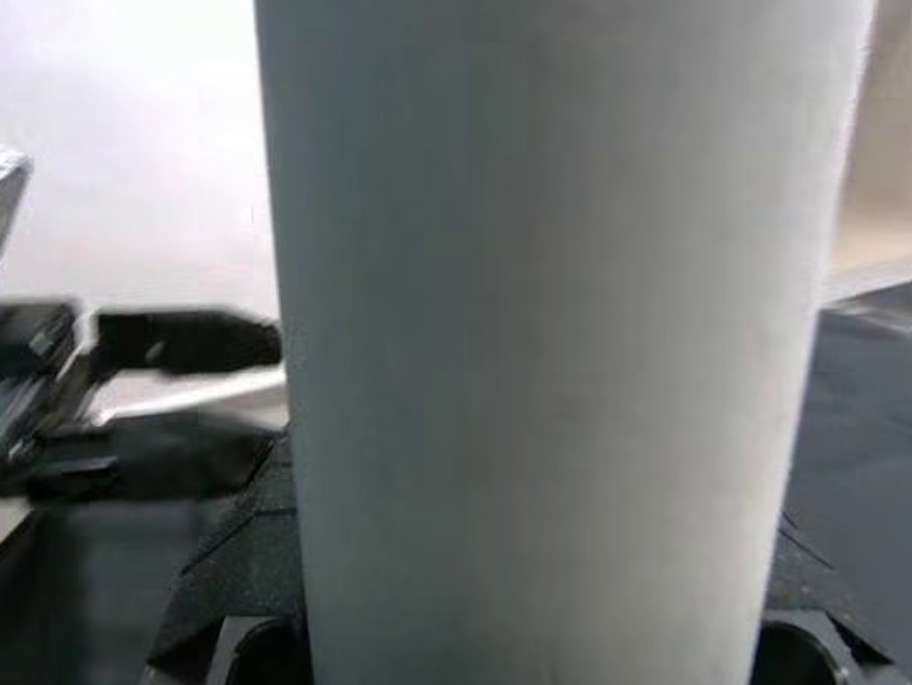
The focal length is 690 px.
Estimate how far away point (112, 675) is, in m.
0.263
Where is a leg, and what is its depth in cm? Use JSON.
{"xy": [556, 327], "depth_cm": 4.7}
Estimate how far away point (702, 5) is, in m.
0.042
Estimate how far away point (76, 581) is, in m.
0.300
